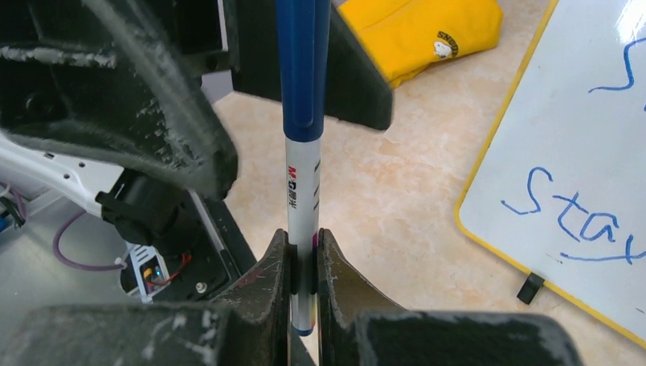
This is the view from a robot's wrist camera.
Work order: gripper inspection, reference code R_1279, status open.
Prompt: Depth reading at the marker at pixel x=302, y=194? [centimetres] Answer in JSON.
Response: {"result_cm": 10.7}

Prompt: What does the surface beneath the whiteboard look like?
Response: A beige, marbled surface

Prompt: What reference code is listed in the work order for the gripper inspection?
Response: R_1279

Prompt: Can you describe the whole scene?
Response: Black gripper fingers hold a white and blue marker upright in front of the camera. On the right is a whiteboard with a yellow edge and blue handwriting, resting on a beige surface. A yellow fabric item lies at the top, and part of a white and black machine with exposed wires is on the left.

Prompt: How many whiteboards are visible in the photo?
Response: One

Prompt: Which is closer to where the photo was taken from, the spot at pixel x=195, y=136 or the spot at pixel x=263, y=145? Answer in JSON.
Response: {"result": "spot at pixel x=195, y=136"}

